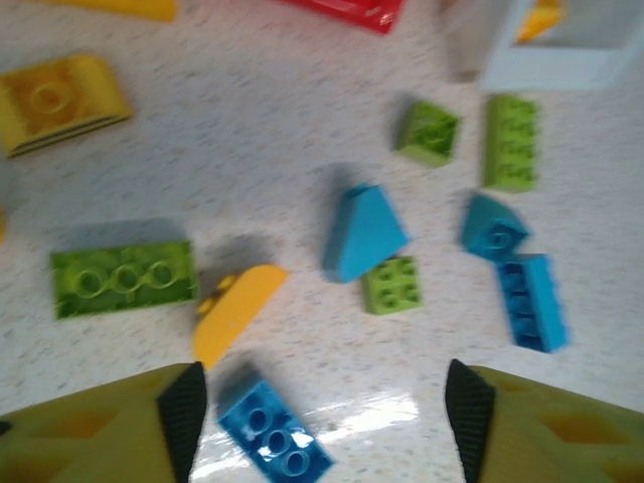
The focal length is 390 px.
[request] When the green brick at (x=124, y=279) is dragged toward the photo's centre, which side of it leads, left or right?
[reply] Right.
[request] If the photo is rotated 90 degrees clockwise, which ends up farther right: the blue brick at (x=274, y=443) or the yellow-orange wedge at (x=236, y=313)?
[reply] The yellow-orange wedge.
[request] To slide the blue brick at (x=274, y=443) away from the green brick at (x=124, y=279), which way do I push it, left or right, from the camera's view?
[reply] Right.
